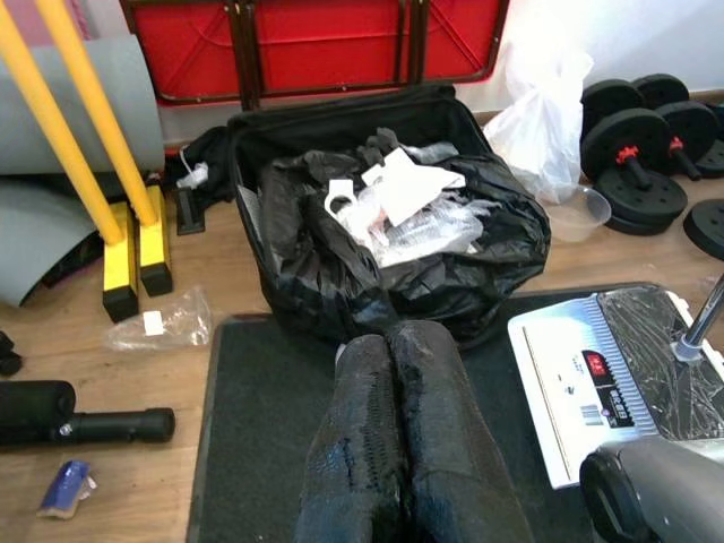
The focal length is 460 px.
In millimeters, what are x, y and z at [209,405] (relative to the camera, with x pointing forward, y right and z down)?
(783, -270, 233)

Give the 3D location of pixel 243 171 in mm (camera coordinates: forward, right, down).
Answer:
(812, -219, -175)

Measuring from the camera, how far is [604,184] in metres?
1.119

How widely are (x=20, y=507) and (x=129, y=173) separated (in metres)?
0.599

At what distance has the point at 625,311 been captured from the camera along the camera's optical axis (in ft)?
2.529

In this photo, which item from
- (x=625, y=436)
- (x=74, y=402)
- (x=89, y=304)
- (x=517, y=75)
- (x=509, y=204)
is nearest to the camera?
(x=74, y=402)

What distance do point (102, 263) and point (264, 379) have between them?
1.660 ft

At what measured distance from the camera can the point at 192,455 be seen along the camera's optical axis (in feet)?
2.377

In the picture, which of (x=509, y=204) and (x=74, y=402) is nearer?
(x=74, y=402)

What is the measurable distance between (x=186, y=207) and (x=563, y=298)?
87.9cm

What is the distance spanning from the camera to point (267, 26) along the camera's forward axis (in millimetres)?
1007

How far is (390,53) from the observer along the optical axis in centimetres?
110.3

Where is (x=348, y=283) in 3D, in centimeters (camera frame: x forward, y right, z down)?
(70.4, -2.8, 2.1)

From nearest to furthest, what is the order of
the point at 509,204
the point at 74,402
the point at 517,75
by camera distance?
the point at 74,402
the point at 509,204
the point at 517,75

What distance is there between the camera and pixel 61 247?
2.973ft

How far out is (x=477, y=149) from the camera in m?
0.890

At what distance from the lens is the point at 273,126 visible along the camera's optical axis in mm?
863

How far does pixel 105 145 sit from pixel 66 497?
60.8 cm

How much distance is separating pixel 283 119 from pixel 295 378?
0.482 m

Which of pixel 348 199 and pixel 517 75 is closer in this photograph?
pixel 348 199

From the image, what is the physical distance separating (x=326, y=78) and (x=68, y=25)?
1.803 feet

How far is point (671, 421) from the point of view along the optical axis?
66.7 centimetres

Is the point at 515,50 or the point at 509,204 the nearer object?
the point at 509,204
